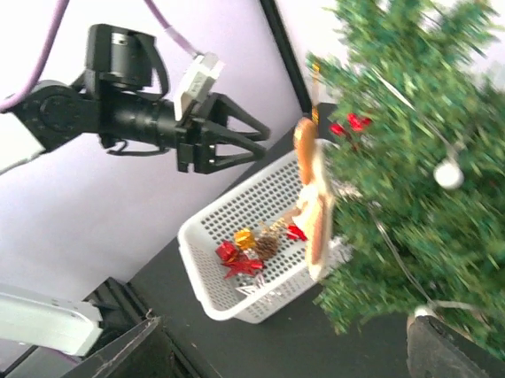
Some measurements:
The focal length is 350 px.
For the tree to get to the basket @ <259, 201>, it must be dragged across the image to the left.
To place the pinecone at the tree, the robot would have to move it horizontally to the right in the image.
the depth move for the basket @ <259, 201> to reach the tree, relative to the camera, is closer
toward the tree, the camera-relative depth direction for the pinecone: closer
